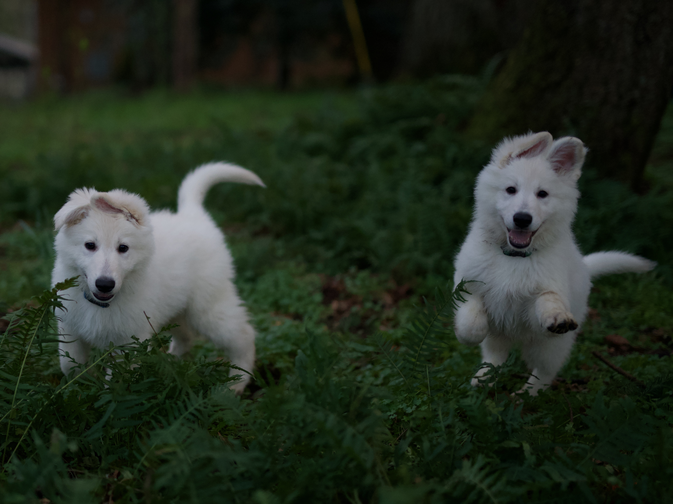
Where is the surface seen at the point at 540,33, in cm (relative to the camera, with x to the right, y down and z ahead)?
(217, -233, 589)

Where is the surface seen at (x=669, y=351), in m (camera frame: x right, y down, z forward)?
(2.46, 0.74, 4.09)

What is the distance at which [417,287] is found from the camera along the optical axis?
5098 millimetres

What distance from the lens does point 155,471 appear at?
7.39 ft

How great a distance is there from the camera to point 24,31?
18.8 meters

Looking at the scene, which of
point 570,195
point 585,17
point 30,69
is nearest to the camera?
point 570,195

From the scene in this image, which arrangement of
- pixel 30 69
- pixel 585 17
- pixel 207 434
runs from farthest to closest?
pixel 30 69 → pixel 585 17 → pixel 207 434

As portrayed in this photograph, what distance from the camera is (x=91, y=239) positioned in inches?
123

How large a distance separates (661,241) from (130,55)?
1840cm

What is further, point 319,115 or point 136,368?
point 319,115

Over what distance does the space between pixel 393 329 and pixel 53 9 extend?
18696 mm

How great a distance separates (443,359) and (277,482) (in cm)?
196

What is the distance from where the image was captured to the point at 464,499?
2383 millimetres

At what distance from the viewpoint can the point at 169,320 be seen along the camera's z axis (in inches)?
146

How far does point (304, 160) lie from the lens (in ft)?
26.2

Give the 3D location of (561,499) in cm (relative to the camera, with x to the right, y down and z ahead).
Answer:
(95, 105, 234)

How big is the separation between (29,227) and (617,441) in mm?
6069

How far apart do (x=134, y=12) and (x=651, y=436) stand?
17450mm

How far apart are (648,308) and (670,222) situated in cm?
126

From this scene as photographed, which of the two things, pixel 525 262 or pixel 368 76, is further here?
pixel 368 76

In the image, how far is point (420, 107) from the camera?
318 inches

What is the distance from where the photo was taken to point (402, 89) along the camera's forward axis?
9.02 metres

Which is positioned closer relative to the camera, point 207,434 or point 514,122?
point 207,434
